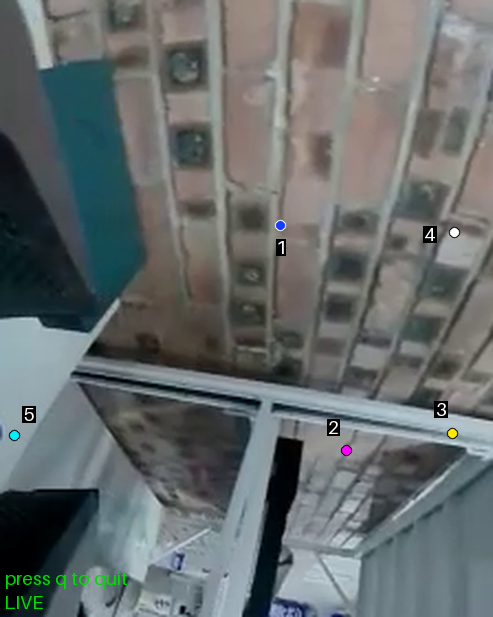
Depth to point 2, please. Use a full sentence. Point 2 sits 25.4 inches from the camera.
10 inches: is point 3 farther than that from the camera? yes
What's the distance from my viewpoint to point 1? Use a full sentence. The distance from the camera to point 1 is 15.2 inches.
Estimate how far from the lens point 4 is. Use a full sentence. The depth at point 4 is 13.2 inches.
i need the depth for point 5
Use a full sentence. Along the camera's viewing axis, point 5 is 11.7 inches out.
